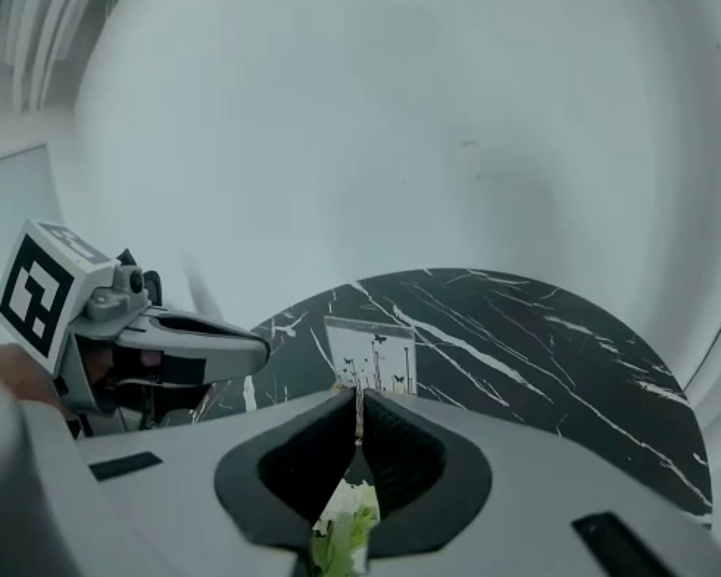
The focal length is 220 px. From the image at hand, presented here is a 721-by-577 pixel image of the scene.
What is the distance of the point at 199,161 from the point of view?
65.7cm

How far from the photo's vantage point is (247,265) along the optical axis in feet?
2.599

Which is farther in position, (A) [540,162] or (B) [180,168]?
(B) [180,168]

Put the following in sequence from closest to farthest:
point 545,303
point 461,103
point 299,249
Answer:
point 545,303, point 461,103, point 299,249

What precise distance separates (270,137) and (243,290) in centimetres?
60.0

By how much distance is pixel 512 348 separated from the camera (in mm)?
275

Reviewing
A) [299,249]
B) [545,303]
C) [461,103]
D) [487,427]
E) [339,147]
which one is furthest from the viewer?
[299,249]

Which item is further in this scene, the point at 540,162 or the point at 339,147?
the point at 339,147

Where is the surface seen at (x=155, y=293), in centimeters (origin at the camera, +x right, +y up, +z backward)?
(-95.1, -2.6, -81.7)

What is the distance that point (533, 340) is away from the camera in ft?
0.893

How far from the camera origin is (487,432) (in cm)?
6.5

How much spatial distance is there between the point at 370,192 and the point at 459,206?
0.713 feet

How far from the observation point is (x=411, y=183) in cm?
48.0

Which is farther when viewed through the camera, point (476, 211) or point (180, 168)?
point (180, 168)

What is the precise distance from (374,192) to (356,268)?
0.718 ft

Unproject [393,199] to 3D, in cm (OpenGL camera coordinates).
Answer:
(8.0, 21.5, -51.2)

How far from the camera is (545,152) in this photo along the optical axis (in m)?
0.342

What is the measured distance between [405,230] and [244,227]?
1.806ft

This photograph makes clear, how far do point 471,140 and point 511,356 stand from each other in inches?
16.92

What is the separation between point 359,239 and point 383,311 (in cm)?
23.1

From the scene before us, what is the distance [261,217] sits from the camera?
0.671 m

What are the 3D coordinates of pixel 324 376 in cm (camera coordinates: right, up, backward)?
(-5.6, -13.7, -33.3)

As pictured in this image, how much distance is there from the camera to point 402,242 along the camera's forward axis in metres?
0.553
